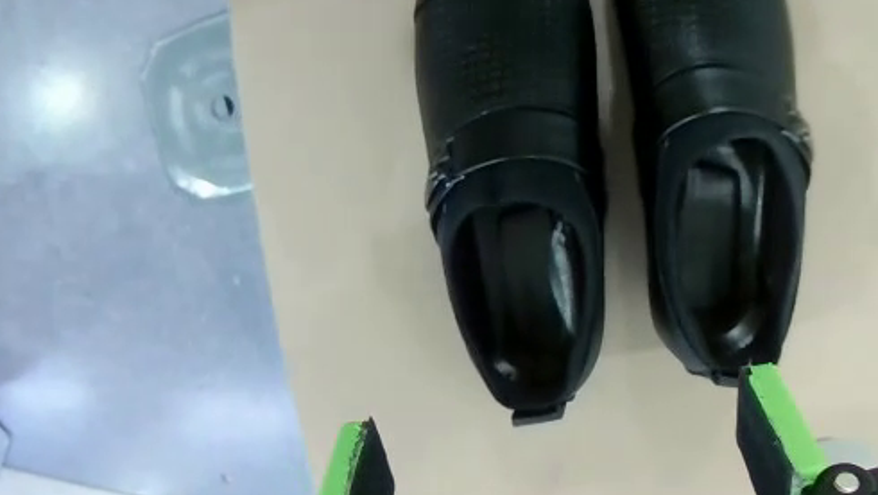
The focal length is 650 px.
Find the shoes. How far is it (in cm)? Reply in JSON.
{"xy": [515, 106], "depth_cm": 26.2}
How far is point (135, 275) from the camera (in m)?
1.51
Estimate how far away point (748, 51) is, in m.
0.25
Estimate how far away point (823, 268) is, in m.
0.34
